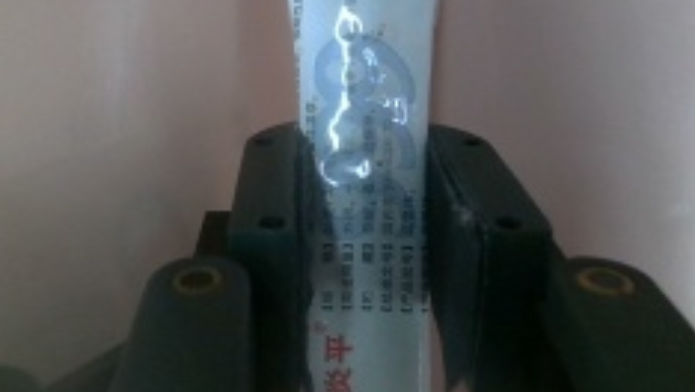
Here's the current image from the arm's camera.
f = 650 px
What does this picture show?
A dark robotic gripper is holding a pale, shiny tube-like package printed with Chinese text between its two jaws.

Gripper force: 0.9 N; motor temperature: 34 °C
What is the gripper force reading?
The gripper force is 0.9 N.

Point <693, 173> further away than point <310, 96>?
Yes.

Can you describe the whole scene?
Two dark gripper jaws reach up from the bottom of the view, one on each side of a pale, glossy package. The package has rows of small dark print, a bluish design near the top and red characters near the bottom. The background is a plain, blurry pinkish-grey surface.

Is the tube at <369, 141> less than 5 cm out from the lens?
No.

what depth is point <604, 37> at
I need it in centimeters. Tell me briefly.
13.0 cm or so.

